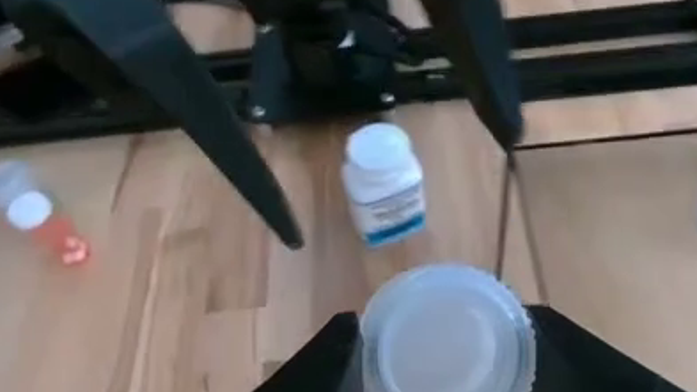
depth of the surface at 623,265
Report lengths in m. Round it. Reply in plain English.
Looks like 0.21m.
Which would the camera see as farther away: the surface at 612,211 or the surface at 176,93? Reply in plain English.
the surface at 612,211
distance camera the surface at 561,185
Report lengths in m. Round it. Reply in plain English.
Approximately 0.24m.
